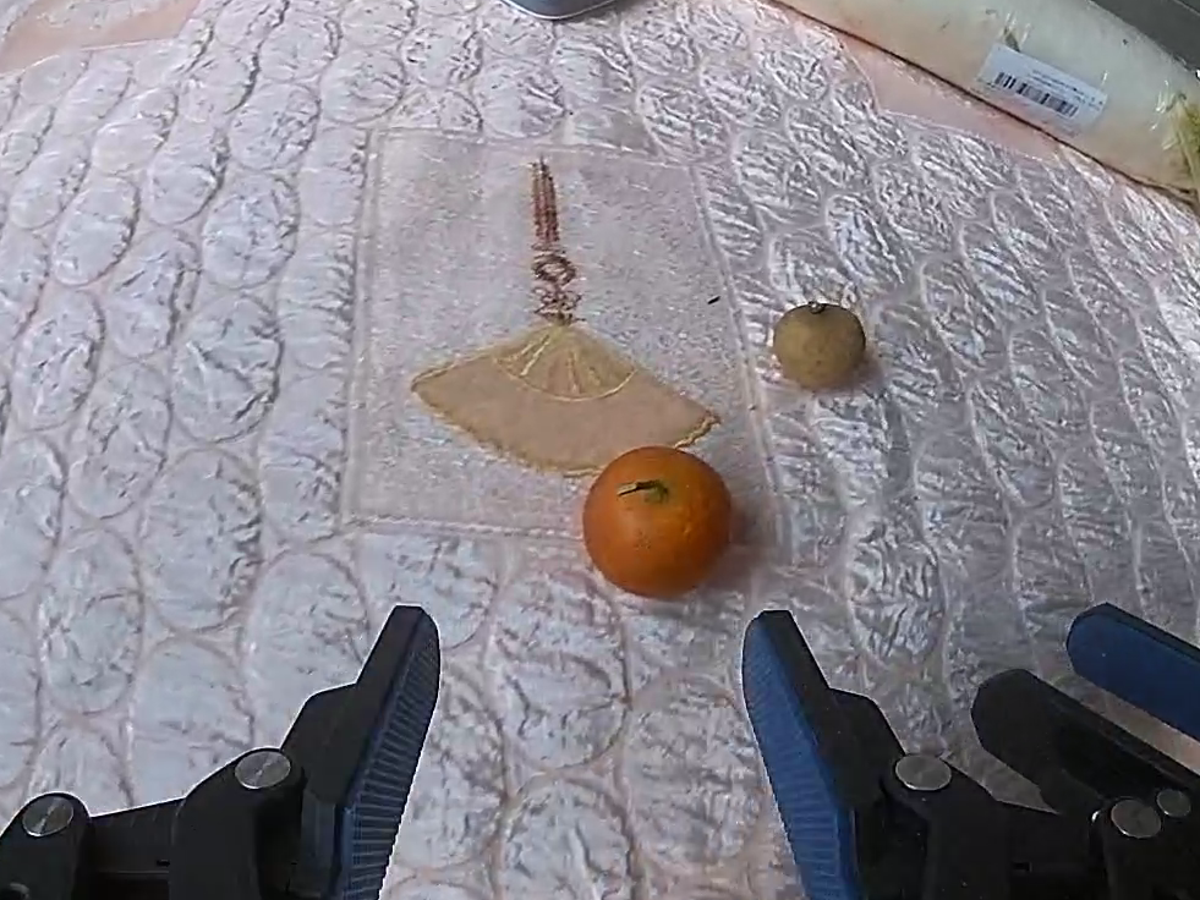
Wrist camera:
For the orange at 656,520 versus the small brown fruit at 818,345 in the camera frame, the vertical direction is down.
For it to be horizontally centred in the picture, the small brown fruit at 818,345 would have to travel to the left.
